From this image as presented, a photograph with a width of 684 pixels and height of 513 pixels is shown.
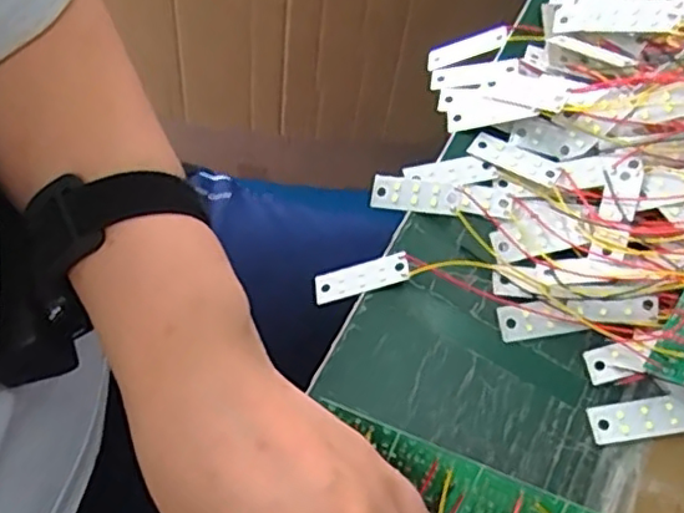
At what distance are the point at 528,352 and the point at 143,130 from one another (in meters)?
0.198

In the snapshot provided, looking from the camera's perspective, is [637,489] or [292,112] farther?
[292,112]

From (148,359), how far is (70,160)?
0.088 meters

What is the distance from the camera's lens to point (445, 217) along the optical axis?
34.5cm

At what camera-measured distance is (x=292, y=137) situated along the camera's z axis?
36.29 inches

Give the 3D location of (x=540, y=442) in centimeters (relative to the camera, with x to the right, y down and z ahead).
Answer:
(8.5, 8.0, 31.1)

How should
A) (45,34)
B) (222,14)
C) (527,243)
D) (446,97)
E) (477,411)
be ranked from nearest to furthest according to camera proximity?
(45,34) < (477,411) < (527,243) < (446,97) < (222,14)

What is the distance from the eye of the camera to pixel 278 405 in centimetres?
25.3

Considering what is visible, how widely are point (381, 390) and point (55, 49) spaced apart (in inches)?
7.80

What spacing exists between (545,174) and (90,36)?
0.223 meters

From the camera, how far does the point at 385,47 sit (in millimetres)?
822

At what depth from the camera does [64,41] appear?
0.288 meters

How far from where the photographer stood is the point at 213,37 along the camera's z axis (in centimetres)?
81.3

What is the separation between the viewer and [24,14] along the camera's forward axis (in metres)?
0.280

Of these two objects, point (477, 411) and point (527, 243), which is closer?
point (477, 411)

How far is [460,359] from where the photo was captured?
12.78 inches

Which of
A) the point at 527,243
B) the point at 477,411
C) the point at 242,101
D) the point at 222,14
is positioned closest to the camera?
the point at 477,411

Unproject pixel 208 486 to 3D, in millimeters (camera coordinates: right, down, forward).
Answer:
(-43, 75, 231)

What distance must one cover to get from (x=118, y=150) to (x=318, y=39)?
587 millimetres

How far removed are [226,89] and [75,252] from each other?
632mm

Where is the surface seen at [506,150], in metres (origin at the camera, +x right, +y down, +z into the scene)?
(0.084, -0.055, 0.366)

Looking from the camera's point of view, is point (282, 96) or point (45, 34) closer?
point (45, 34)

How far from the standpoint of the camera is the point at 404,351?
0.322 meters
